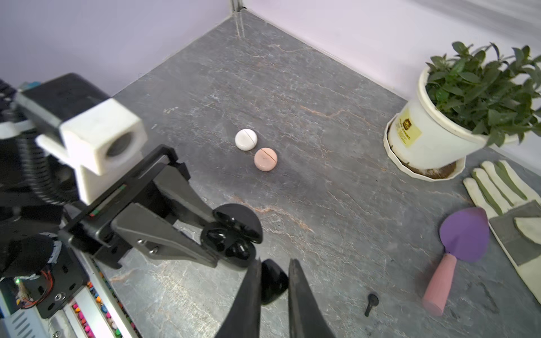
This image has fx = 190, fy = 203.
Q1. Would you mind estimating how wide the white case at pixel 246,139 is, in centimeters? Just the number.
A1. 5.1

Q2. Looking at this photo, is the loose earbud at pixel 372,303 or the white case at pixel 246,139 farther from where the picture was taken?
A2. white case

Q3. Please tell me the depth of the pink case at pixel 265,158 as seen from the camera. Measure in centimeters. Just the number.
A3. 40.2

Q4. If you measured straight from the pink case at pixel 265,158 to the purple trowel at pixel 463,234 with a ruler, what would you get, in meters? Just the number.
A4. 0.391

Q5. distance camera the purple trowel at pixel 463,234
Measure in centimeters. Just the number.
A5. 34.7

